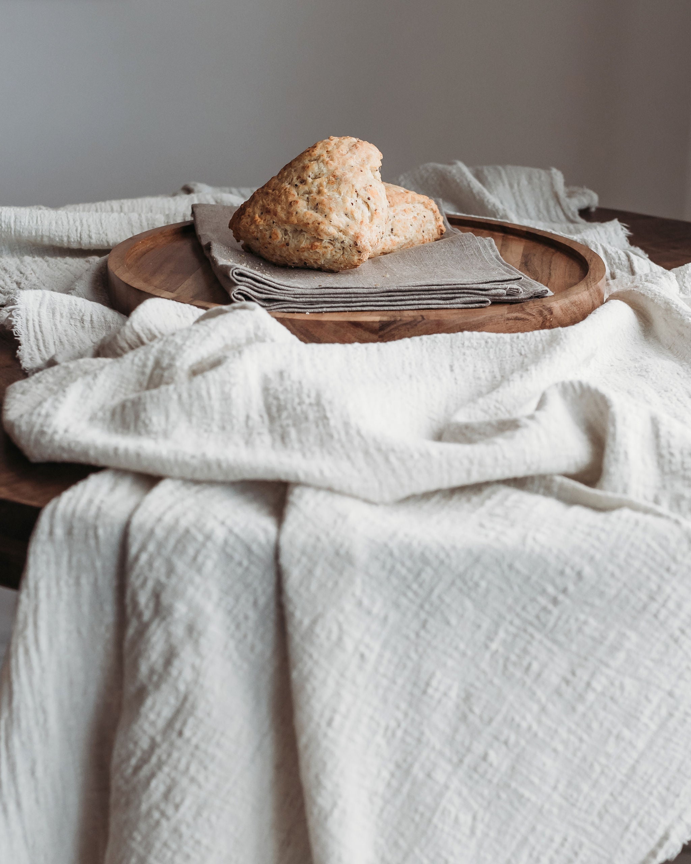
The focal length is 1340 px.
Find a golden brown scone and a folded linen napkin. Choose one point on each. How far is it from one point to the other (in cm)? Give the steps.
Golden brown scone: pixel (318, 208), depth ≈ 92.8 cm
Folded linen napkin: pixel (368, 281), depth ≈ 92.7 cm
Gap across the image ≈ 6.2 cm
Depth gap = 92.8 - 92.7 = 0.1 cm
Total distance = sqrt(gap across the image^2 + depth gap^2) = sqrt(6.2^2 + 0.1^2) = 6.2 cm
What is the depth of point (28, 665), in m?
0.681
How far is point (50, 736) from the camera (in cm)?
68.6
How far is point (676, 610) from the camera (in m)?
0.673
